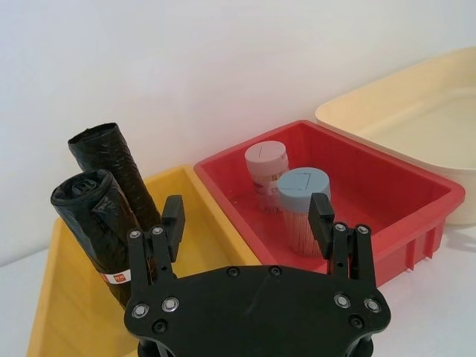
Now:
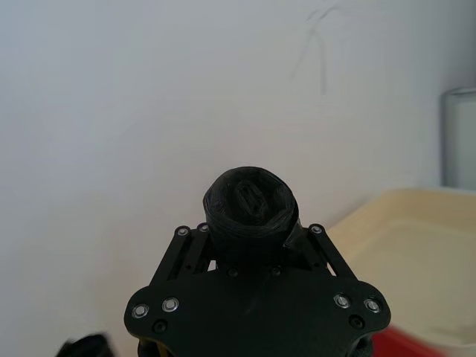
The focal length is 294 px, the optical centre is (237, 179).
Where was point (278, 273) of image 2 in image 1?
on the gripper
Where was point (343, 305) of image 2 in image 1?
on the gripper
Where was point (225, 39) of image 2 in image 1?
out of view
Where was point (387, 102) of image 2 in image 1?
out of view
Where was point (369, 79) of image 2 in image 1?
out of view
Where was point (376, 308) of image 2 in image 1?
on the gripper
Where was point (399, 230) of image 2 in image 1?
[459, 98]
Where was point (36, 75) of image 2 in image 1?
out of view
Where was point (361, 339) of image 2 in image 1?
on the gripper
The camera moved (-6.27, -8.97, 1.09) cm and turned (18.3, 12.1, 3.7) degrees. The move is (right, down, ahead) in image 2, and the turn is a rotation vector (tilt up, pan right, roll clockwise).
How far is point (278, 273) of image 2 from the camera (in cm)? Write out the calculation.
In image 1: it moves with the camera, so can't triangulate
Estimated depth ≈ 11.6 cm
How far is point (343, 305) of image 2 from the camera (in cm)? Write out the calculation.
In image 1: it moves with the camera, so can't triangulate
Estimated depth ≈ 10.3 cm
